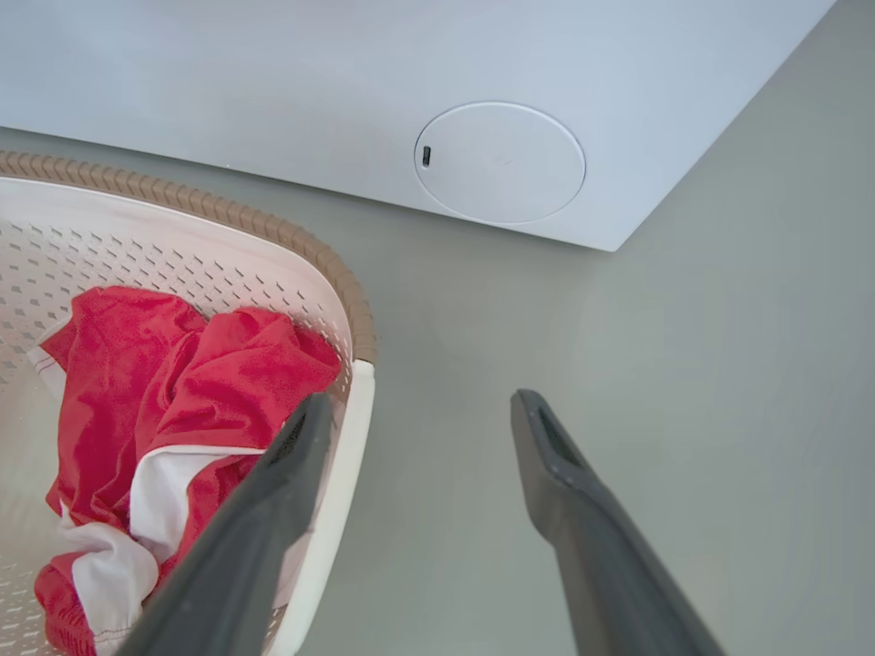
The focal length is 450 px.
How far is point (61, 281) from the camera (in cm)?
27.6
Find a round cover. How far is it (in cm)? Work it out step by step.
Position in the image: (499, 162)
Opposite edges: (418, 155), (585, 172)
Size in the image = √((585 − 418)² + (172 − 155)²) = 168 px
True size ≈ 10.6 cm
Depth = focal length × true size ÷ size in the image = 450 × 10.6 ÷ 168 = 28.4 cm
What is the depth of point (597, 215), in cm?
30.8
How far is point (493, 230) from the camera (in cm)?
36.0
